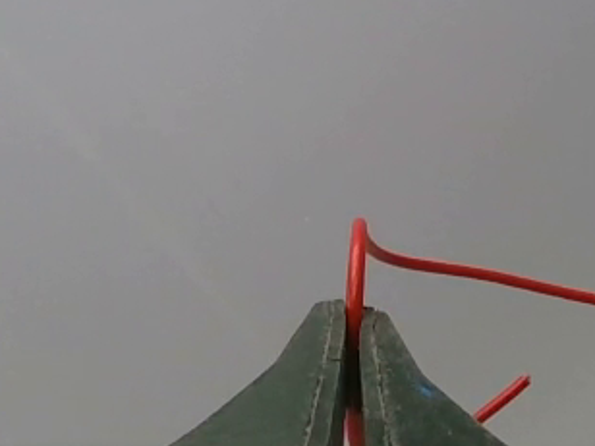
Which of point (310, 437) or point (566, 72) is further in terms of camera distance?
point (566, 72)

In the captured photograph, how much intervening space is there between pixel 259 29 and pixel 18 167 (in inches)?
6.99

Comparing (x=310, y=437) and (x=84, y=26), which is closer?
(x=310, y=437)

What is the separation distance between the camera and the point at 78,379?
1.780ft

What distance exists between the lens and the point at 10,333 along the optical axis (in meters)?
0.529

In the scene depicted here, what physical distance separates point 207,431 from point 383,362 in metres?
0.032

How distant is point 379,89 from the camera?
1.672ft

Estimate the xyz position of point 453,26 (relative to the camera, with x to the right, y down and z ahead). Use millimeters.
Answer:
(105, -133, 504)

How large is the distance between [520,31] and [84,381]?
389mm

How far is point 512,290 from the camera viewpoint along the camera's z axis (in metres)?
0.557

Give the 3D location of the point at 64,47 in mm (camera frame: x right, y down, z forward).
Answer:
(-143, -109, 483)

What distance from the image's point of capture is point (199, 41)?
1.606 ft

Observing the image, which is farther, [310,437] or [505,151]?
[505,151]

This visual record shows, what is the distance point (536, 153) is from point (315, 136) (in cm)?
16.0

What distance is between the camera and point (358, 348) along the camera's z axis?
122 mm

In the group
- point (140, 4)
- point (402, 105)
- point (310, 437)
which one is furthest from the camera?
point (402, 105)

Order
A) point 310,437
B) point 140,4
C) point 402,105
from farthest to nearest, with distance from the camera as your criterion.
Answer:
point 402,105 → point 140,4 → point 310,437

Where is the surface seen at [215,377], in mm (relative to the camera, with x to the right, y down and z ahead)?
(-58, 111, 551)

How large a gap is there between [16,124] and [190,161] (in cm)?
10.9

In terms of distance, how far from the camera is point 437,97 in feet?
1.690

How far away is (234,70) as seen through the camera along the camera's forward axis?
49.7 centimetres

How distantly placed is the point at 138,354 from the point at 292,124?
0.637ft

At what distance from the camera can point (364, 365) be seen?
0.107m
